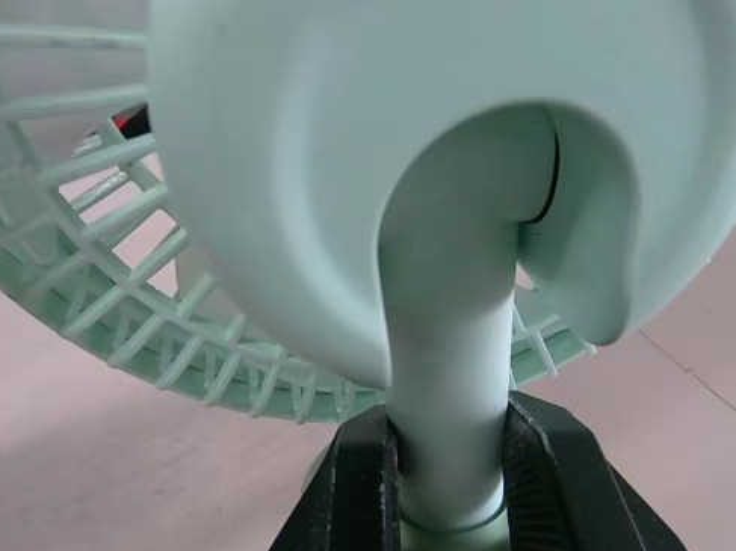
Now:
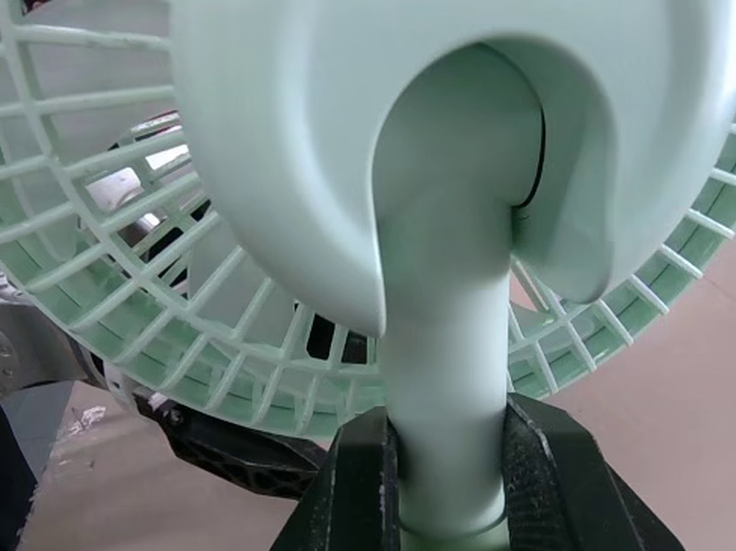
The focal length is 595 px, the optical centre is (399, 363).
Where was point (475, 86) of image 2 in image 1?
moved
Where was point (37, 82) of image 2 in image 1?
moved
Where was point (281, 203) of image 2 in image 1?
moved
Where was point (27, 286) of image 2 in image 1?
moved
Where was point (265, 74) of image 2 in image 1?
moved
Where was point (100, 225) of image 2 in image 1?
moved
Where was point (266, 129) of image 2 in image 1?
moved
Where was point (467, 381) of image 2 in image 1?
moved
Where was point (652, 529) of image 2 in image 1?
on the gripper
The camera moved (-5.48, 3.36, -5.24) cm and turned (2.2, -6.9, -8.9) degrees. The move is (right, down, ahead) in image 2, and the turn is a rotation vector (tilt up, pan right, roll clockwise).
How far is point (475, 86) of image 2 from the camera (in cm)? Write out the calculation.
Same point in image 1: it moved, so can't triangulate
Estimated depth ≈ 5.9 cm
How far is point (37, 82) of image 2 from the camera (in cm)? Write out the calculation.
Same point in image 1: it moved, so can't triangulate
Estimated depth ≈ 8.4 cm
